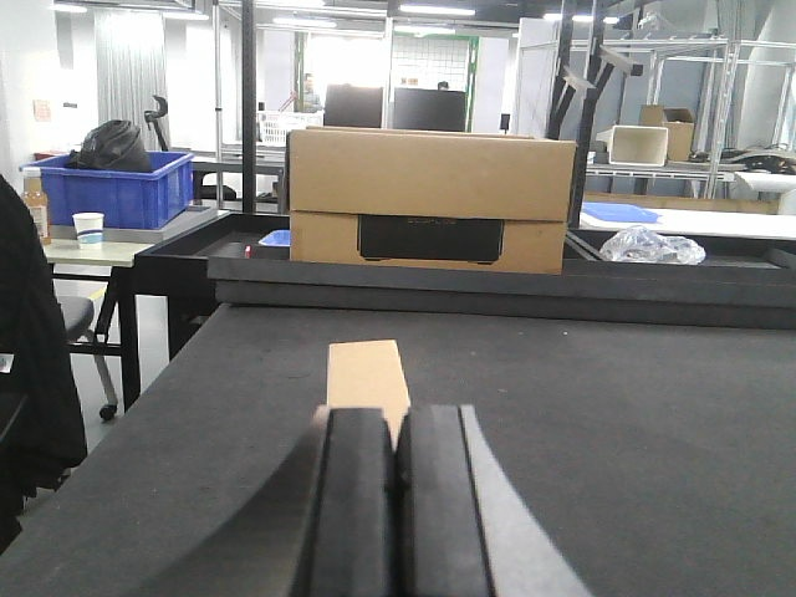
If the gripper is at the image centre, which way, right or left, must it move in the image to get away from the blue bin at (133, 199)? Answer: Right.
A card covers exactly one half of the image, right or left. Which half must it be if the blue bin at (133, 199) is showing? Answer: Right.
